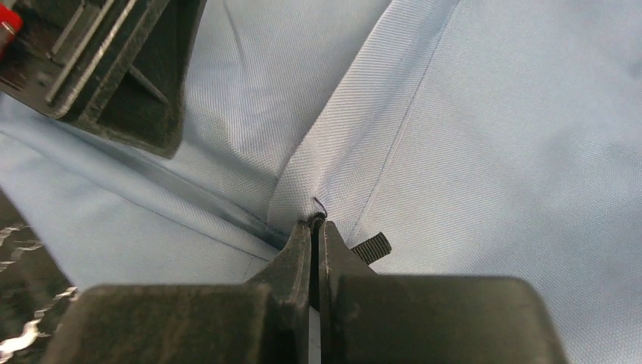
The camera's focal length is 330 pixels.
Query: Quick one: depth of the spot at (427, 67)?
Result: 18.8cm or so.
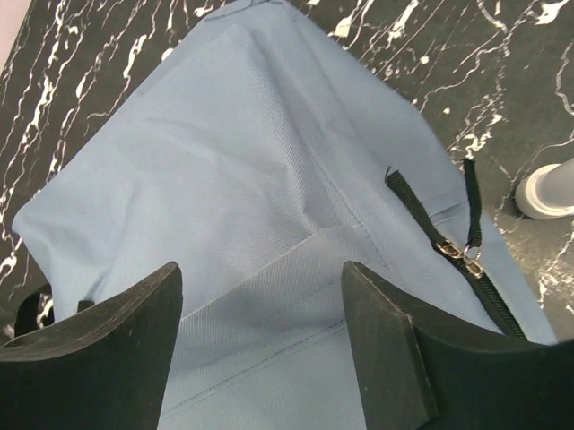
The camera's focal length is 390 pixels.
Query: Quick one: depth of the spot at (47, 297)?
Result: 44.3cm or so.
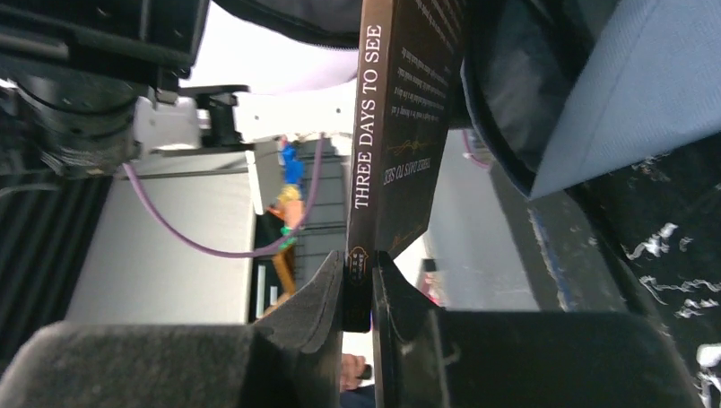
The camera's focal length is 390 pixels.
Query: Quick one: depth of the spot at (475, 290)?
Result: 58.4cm or so.
